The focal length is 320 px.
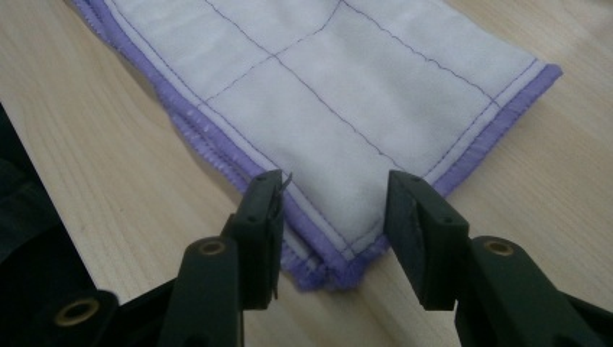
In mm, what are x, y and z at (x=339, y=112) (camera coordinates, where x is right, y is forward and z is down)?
(15, 138, -27)

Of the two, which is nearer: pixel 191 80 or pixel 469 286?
pixel 469 286

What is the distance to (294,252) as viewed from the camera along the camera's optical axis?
11.7cm

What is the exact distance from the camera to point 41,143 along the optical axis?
5.41 inches

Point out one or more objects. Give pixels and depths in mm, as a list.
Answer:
- cloth (340, 109): 139 mm

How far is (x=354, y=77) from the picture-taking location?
145 millimetres

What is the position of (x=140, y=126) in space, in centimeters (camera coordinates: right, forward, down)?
(-7.3, 13.9, -2.1)

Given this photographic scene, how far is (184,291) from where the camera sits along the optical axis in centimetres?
5.5

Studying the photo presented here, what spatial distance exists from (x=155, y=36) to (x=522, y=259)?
17.3 cm

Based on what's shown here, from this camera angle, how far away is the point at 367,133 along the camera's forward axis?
0.13 m

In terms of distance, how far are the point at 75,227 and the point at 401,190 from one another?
0.12 meters

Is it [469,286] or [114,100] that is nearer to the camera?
[469,286]

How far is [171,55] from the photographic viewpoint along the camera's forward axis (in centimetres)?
15.1

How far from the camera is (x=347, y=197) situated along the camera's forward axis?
124mm

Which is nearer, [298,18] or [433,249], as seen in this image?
[433,249]

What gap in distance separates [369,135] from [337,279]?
6.1 cm

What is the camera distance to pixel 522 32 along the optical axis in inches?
5.96
